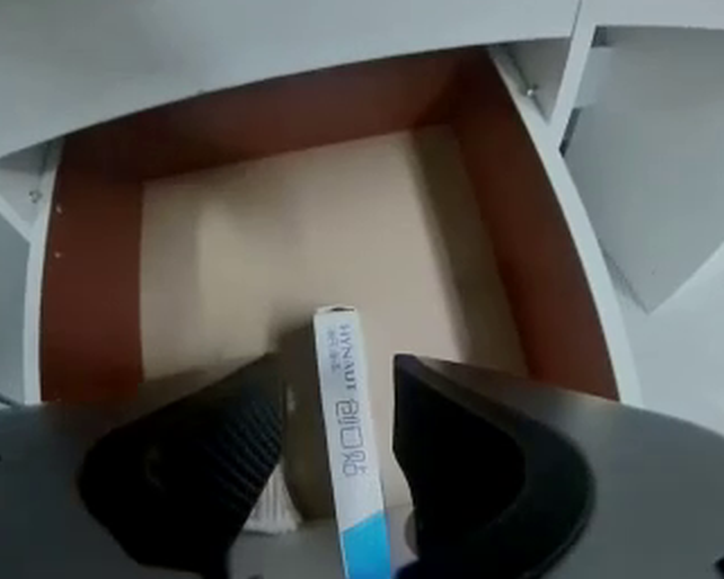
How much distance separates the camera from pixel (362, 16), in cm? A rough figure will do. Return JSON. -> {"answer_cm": 9}
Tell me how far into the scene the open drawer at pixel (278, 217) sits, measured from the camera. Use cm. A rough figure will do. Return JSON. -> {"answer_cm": 26}
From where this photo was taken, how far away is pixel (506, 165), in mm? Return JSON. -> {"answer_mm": 194}
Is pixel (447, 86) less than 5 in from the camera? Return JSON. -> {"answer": false}
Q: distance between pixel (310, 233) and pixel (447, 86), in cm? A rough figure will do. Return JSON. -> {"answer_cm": 15}
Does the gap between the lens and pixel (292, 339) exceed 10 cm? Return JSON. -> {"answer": true}
